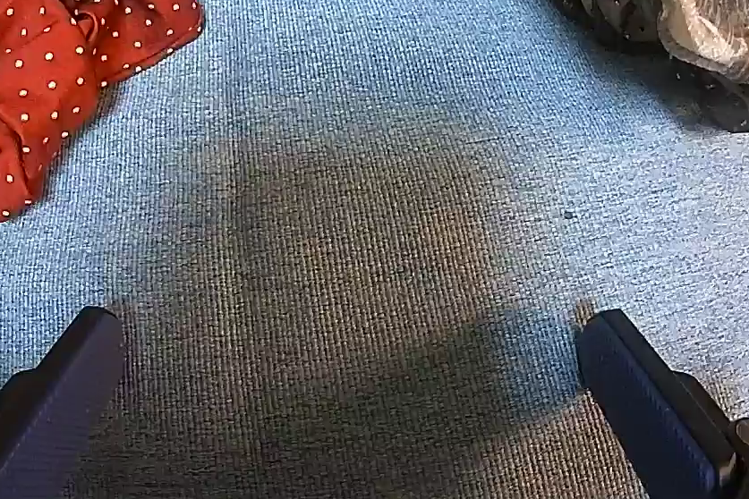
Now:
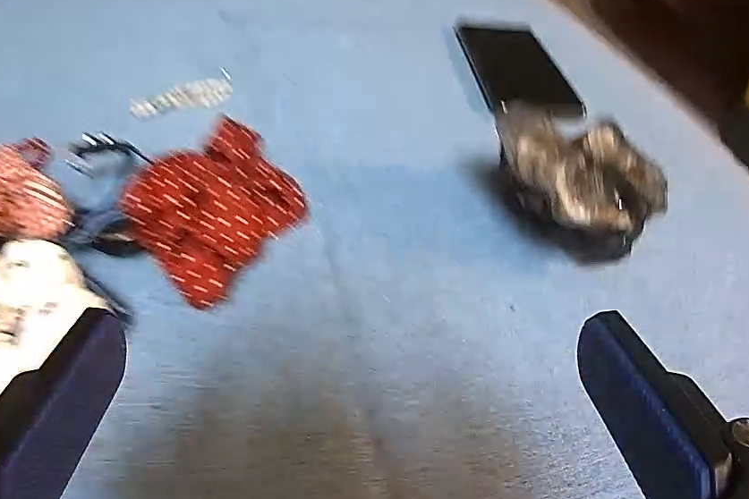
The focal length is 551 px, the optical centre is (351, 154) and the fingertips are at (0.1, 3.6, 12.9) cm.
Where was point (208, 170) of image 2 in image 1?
out of view
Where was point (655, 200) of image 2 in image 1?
out of view
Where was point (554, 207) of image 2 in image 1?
[665, 22]
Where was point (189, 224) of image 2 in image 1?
out of view
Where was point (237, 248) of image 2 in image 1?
[50, 107]
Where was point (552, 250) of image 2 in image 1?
[639, 101]
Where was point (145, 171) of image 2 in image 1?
out of view
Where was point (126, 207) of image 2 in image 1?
out of view
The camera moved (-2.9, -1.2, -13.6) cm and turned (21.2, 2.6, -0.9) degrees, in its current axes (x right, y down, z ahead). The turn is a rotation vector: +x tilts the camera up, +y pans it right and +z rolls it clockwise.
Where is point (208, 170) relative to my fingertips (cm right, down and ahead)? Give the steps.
Same point in image 1: out of view, so can't triangulate
Estimated depth: about 27.8 cm
Right of the camera: about -7.4 cm
Down from the camera: about 0.8 cm
Offset = (right, down, depth) - fingertips = (-7.4, 0.8, 27.8) - (0.1, 3.6, 12.9) = (-7.5, -2.8, 14.9) cm
Would closing now pinch that exact spot? no
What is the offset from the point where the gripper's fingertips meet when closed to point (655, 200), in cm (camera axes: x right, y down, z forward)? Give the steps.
Same point in image 1: out of view, so can't triangulate
Estimated depth: about 26.0 cm
Right of the camera: about 16.1 cm
Down from the camera: about 2.4 cm
Offset = (right, down, depth) - fingertips = (16.1, 2.4, 26.0) - (0.1, 3.6, 12.9) = (16.0, -1.2, 13.1) cm
Would closing now pinch that exact spot? no
